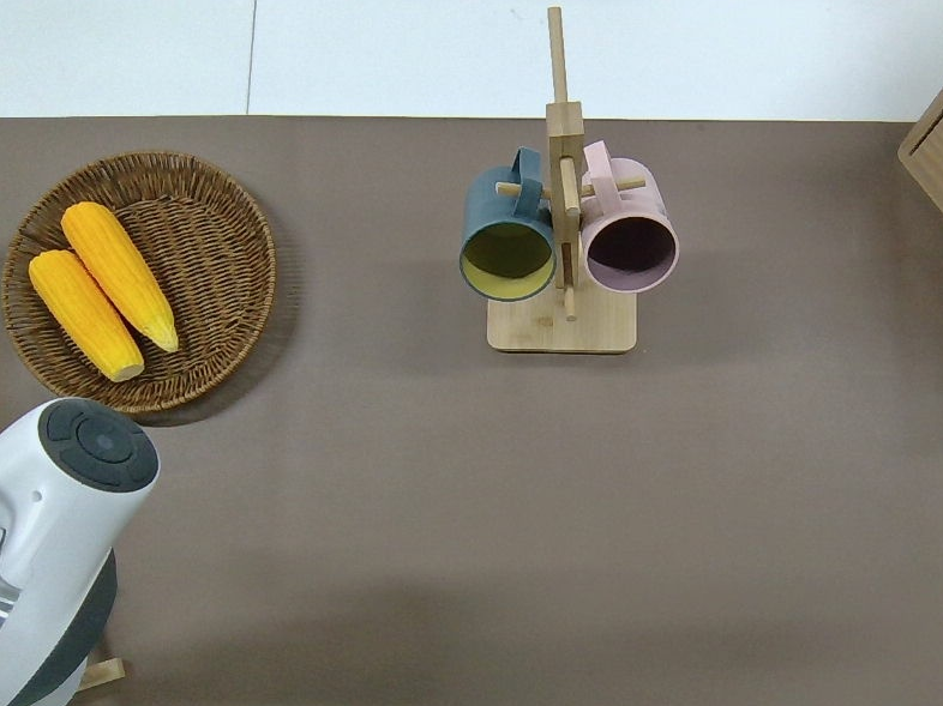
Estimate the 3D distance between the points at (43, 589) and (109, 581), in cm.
4.9
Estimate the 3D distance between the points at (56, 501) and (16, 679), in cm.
9.3
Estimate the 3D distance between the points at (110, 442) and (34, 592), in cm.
9.2
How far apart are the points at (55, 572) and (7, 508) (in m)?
0.051
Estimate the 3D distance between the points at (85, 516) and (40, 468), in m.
0.035
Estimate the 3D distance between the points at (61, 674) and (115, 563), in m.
0.071
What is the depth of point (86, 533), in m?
0.464
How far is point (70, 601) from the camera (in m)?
0.457
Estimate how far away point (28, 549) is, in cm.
44.3
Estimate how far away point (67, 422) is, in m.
0.473
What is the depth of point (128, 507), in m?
0.488
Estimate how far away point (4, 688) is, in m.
0.433
